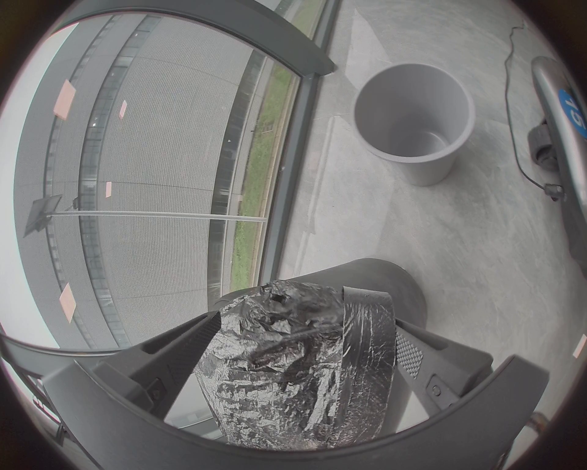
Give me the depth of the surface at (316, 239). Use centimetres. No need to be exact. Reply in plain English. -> The camera is separated from the surface at (316, 239) by 63cm.
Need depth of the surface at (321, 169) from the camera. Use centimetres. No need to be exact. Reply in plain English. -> Along the camera's viewing axis, the surface at (321, 169) is 61cm out.
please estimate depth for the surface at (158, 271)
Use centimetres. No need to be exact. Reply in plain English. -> The surface at (158, 271) has a depth from the camera of 48cm.
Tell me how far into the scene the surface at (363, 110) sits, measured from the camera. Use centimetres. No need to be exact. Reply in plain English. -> The range from the camera to the surface at (363, 110) is 26cm.
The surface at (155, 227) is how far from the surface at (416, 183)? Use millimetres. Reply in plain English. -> The distance of the surface at (416, 183) from the surface at (155, 227) is about 818mm.
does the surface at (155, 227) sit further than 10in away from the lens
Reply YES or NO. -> YES
